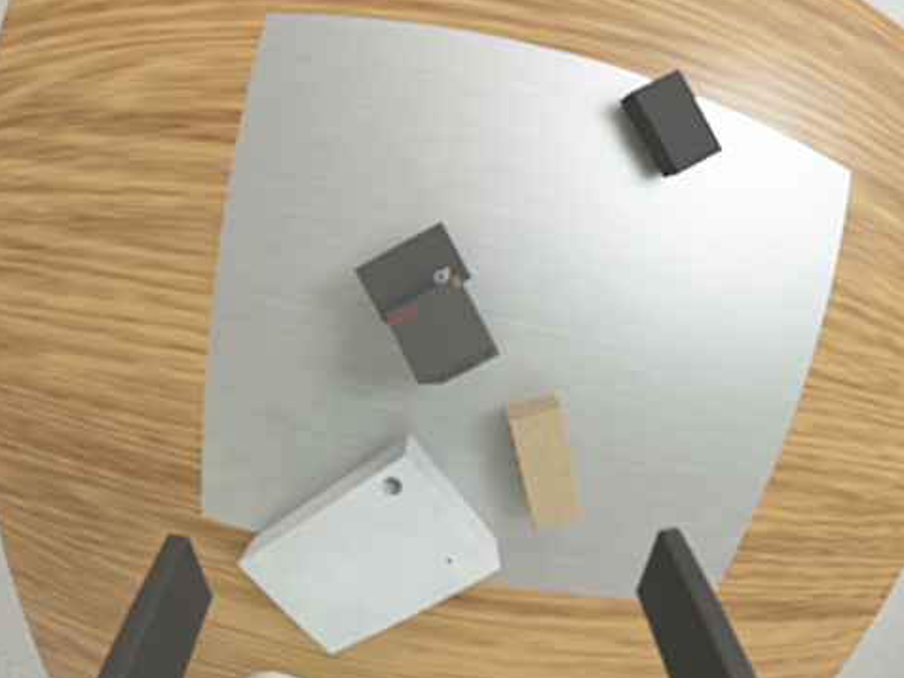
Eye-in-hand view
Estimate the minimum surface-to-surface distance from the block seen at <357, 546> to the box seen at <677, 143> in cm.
About 25 cm
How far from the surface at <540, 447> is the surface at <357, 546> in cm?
About 14 cm
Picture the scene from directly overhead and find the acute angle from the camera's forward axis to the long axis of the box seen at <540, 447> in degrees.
About 16°
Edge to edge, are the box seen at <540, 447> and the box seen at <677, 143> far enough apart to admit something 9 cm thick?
Yep
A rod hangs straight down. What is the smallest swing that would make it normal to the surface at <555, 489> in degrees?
About 0°
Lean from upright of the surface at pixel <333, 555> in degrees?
About 90°
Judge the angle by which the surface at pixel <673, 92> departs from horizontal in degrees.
About 0°
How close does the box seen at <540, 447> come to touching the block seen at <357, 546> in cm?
About 4 cm
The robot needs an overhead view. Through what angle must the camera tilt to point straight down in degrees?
About 11°
